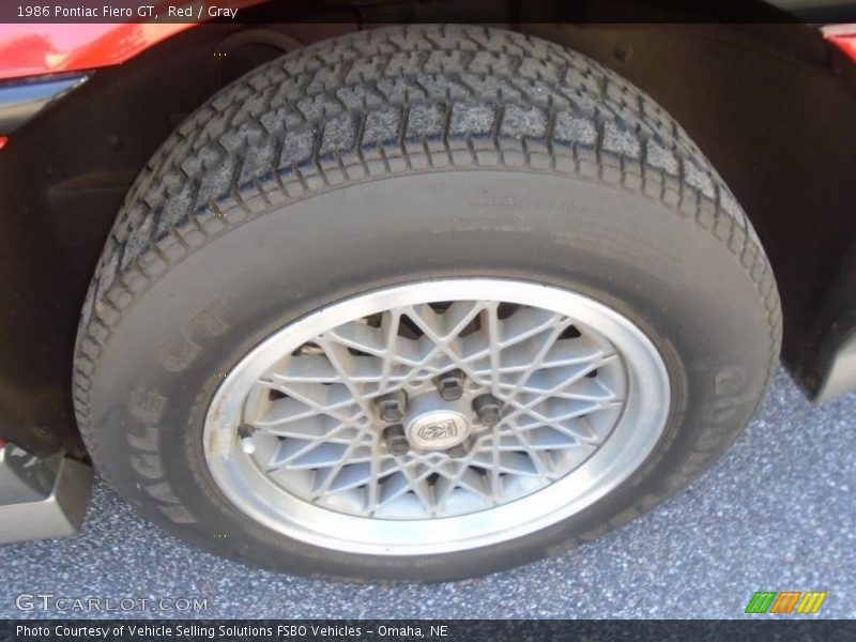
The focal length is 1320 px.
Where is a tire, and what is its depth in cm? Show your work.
Location: (416, 218)
Endpoints: (85, 315), (748, 224)
Span in pixels = √((748 − 85)² + (315 − 224)²) = 669 px
Actual span ≈ 54.5 cm
Distance from the camera = focal length × actual span / span in pixels = 1320 × 54.5 / 669 = 107.5 cm
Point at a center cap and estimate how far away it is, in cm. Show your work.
Location: (438, 430)
Endpoints: (407, 434), (469, 425)
Span in pixels = √((469 − 407)² + (434 − 425)²) = 63 px
Actual span ≈ 5.8 cm
Distance from the camera = focal length × actual span / span in pixels = 1320 × 5.8 / 63 = 121.5 cm
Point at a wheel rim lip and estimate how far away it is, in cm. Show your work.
Location: (467, 525)
Endpoints: (210, 464), (669, 397)
Span in pixels = √((669 − 210)² + (464 − 397)²) = 464 px
Actual span ≈ 43.2 cm
Distance from the camera = focal length × actual span / span in pixels = 1320 × 43.2 / 464 = 122.9 cm
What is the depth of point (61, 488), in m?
1.263
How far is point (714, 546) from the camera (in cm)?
138.7
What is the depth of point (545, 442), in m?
1.285
